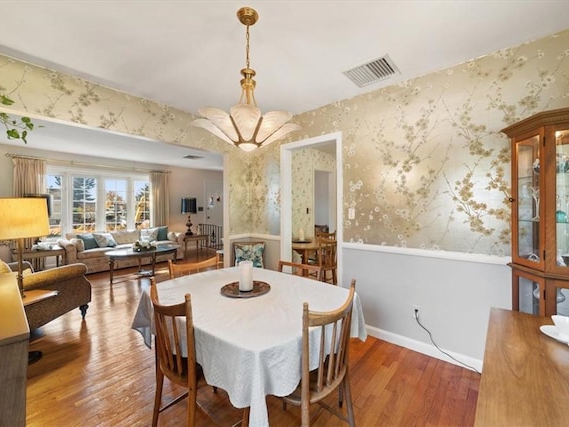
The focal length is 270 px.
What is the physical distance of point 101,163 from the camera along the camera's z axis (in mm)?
6418

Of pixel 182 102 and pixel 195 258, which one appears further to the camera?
pixel 195 258

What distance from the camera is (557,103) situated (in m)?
1.78

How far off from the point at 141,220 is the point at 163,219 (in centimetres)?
53

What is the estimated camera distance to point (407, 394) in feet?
6.05

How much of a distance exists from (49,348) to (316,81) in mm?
3494

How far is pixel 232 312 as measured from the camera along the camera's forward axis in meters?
1.45

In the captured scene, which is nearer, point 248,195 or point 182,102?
point 182,102

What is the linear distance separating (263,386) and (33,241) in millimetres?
6287

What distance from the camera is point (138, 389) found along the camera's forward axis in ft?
6.45

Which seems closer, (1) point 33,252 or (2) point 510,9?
(2) point 510,9

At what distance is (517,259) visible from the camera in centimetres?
178

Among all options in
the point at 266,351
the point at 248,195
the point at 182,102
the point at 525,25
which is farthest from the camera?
the point at 248,195

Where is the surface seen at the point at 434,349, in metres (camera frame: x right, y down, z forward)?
(1.31, 1.18, 2.30)

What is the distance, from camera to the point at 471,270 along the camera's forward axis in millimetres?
2119

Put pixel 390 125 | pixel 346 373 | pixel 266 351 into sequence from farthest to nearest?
pixel 390 125 > pixel 346 373 > pixel 266 351

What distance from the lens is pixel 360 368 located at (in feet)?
7.09

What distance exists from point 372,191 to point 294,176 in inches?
95.3

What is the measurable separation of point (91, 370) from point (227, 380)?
5.79 ft

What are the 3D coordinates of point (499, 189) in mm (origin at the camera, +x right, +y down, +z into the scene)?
(1631, -181, 1982)

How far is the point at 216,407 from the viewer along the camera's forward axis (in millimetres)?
1770

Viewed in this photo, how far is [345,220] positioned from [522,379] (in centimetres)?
212

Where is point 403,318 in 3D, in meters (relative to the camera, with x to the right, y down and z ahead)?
(1.12, 0.99, 2.48)
